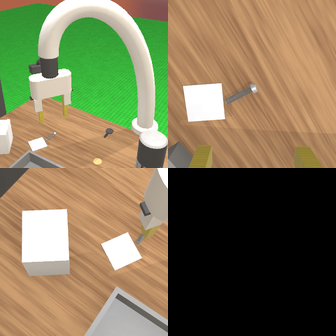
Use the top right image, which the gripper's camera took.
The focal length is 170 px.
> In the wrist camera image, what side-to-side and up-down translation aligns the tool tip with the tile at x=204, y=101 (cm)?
left 5.7; up 1.1
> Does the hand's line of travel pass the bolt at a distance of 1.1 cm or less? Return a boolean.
False
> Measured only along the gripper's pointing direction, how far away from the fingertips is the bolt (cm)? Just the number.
8.4
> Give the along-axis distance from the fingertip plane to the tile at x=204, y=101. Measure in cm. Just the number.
9.0
